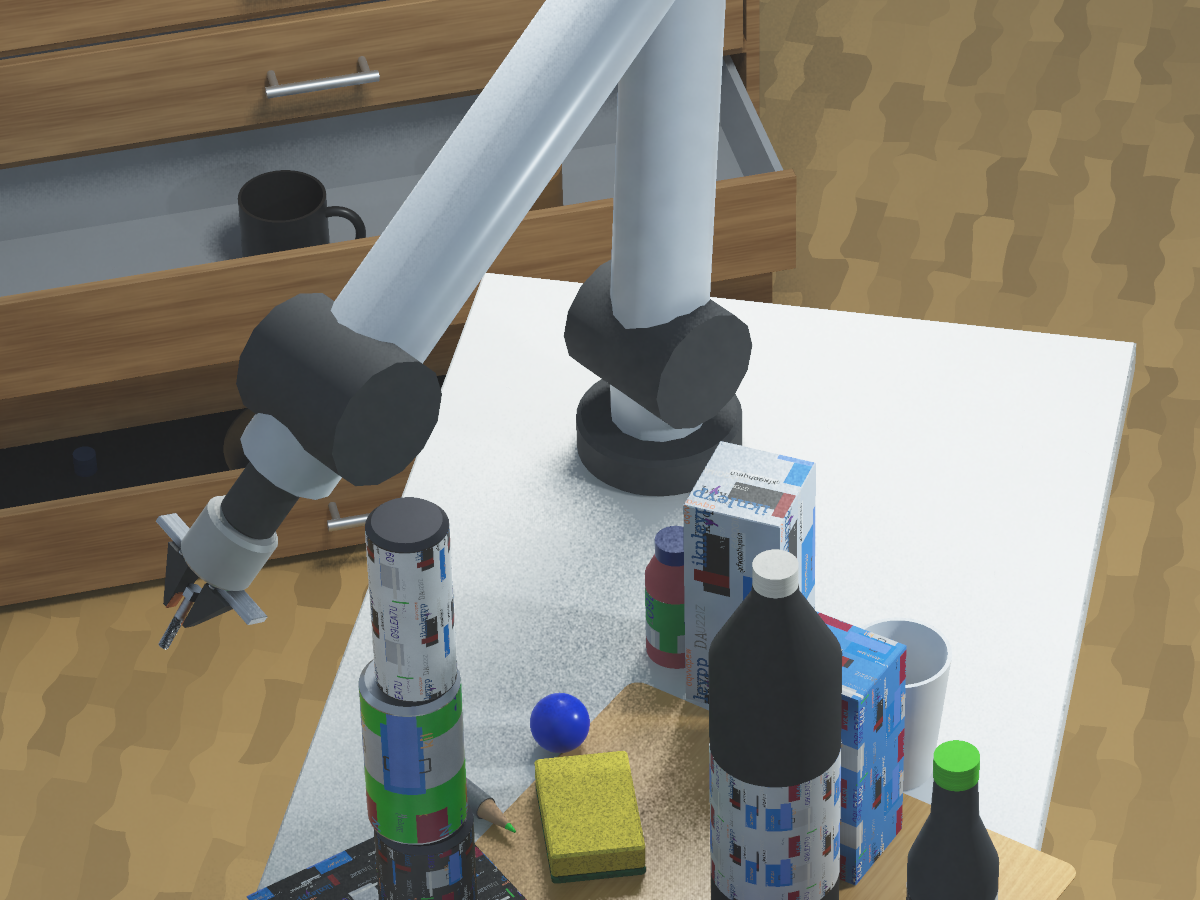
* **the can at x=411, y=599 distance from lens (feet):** 10
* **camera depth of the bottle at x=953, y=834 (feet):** 10
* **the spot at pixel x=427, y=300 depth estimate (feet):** 11
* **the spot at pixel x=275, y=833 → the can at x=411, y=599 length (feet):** 5
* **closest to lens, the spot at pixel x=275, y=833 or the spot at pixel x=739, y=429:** spot at pixel x=739, y=429
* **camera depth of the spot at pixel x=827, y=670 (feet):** 11
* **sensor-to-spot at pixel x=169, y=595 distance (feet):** 11
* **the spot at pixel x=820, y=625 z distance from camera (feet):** 11
